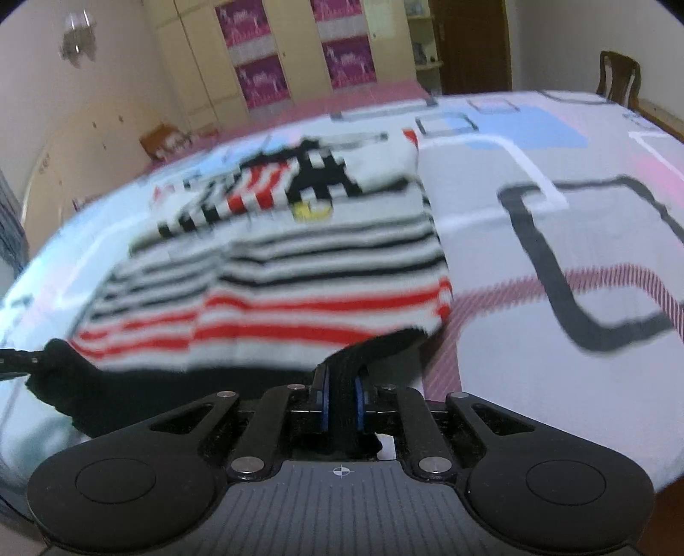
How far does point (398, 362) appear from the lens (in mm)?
200

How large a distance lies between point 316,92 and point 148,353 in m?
2.693

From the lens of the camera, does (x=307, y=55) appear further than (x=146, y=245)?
Yes

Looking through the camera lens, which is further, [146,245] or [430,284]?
[146,245]

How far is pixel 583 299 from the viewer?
20.3 centimetres

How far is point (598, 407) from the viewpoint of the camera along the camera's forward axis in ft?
0.482

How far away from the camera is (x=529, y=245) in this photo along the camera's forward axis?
256 mm

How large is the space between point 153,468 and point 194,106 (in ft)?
10.026

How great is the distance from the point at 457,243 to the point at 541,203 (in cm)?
13.0

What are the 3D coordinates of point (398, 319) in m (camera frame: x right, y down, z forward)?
(0.041, 0.017, 0.230)

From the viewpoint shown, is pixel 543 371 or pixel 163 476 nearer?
pixel 163 476

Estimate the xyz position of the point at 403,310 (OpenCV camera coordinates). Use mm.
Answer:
(46, 11, 235)

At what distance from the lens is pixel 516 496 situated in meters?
0.043

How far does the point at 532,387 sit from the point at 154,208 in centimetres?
60.9

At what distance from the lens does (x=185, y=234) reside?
0.412 m

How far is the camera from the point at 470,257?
0.261 meters

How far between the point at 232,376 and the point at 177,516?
0.639 feet

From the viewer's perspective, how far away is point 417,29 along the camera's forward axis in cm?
212.3

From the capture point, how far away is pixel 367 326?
0.763ft

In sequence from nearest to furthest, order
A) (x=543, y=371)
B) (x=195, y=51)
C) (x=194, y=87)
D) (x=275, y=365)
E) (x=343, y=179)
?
(x=543, y=371)
(x=275, y=365)
(x=343, y=179)
(x=195, y=51)
(x=194, y=87)

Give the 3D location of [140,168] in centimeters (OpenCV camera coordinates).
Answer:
(-131.7, -83.6, 166.3)

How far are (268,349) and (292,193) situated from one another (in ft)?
0.791

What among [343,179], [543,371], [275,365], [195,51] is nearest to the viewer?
[543,371]
